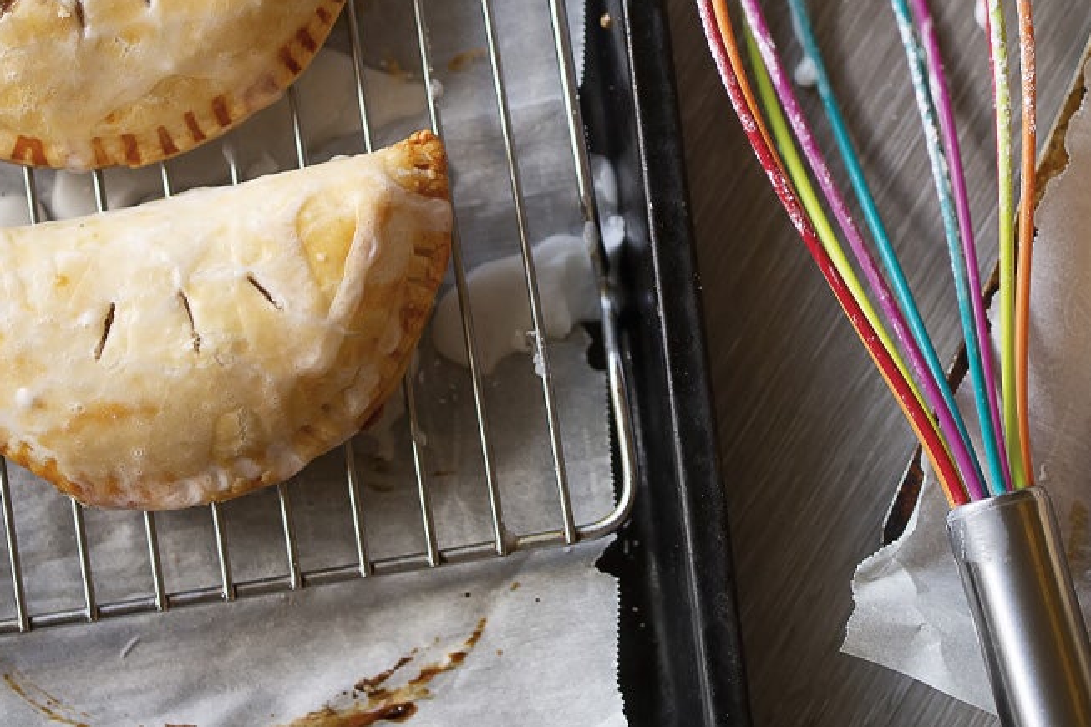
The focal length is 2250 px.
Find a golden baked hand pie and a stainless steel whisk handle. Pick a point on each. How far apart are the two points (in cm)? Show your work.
Golden baked hand pie: pixel (181, 326), depth ≈ 43.3 cm
Stainless steel whisk handle: pixel (1028, 610), depth ≈ 41.8 cm
Offset in the image plane ≈ 16.8 cm
Depth offset = 43.3 - 41.8 = 1.5 cm
Total distance = sqrt(offset in the image plane^2 + depth offset^2) = sqrt(16.8^2 + 1.5^2) = 16.9 cm
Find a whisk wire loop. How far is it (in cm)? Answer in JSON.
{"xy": [916, 27], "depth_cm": 47.4}
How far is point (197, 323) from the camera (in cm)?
43.3
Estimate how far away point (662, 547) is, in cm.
44.8
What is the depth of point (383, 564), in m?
0.442
